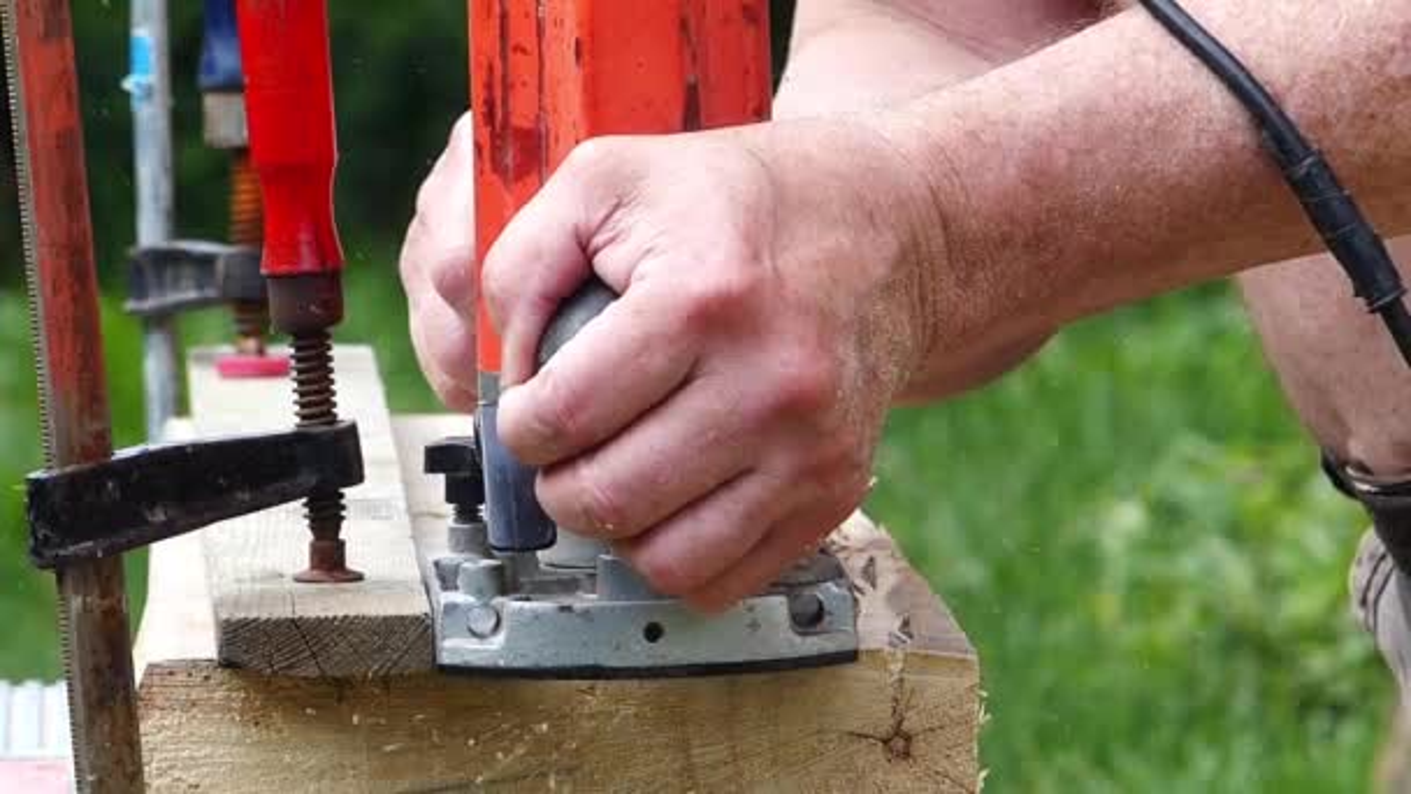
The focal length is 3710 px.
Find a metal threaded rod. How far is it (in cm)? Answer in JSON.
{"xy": [314, 416], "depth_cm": 137.5}
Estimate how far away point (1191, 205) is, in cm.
129.3
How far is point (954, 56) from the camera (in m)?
1.70
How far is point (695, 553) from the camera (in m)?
1.23
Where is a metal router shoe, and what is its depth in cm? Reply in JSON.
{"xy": [611, 607], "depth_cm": 127.6}
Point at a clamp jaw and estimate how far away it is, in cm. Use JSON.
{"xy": [182, 488], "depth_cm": 130.5}
